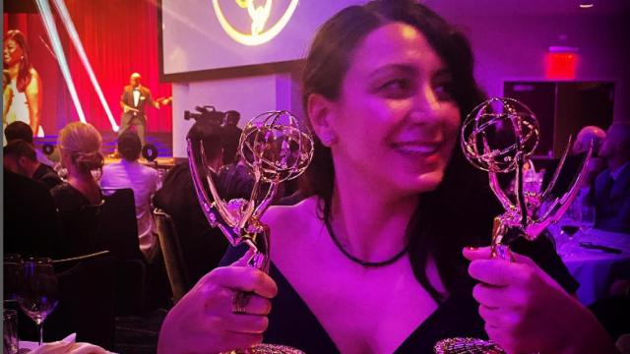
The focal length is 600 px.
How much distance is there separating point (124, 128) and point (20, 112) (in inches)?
73.3

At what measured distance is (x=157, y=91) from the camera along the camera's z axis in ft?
35.1

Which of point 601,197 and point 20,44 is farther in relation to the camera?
point 20,44

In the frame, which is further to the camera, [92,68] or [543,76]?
[92,68]

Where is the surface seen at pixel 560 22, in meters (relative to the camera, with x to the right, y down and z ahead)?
(2.21, -1.39, 5.36)

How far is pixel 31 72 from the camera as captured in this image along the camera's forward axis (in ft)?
29.4

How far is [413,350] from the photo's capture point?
2.98 feet

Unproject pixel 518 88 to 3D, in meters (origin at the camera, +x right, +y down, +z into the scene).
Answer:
(1.95, -0.85, 5.71)

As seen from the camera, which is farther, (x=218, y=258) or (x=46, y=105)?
(x=46, y=105)

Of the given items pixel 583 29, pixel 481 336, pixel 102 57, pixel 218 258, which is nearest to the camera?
pixel 481 336

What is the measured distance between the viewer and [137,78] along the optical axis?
8.38m

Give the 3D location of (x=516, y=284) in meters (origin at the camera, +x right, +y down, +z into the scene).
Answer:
(0.21, 0.11, 0.63)

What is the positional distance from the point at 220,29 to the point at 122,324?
2348 mm

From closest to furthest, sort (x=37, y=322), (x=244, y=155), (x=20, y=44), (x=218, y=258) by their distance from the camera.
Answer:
(x=244, y=155) → (x=37, y=322) → (x=218, y=258) → (x=20, y=44)

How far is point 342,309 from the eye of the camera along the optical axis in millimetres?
989

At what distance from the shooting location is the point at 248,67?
13.5 feet

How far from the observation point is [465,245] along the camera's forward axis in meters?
1.00

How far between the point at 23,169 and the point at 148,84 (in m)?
7.92

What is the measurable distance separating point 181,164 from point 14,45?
24.2 feet

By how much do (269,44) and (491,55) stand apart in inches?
107

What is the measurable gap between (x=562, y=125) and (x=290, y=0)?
3368 mm

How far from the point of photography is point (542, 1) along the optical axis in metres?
5.04

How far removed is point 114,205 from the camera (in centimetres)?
272
